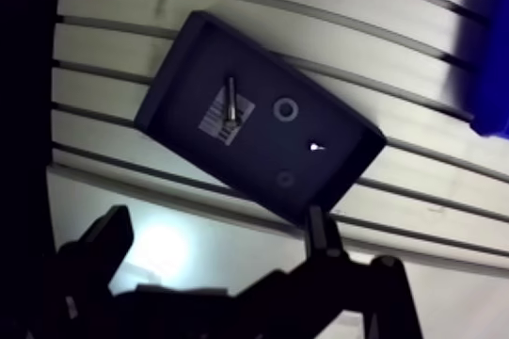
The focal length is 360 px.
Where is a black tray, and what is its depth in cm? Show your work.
Position in the image: (259, 157)
Edge pixels: (162, 64), (352, 183)
Size in the image = √((352 - 162)² + (183 - 64)²) = 224 px
Physical size ≈ 20.9 cm
Distance = focal length × physical size / size in the image = 360 × 20.9 / 224 = 33.6 cm
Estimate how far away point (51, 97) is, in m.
0.348
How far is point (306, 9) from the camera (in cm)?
30.5
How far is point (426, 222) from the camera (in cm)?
39.1
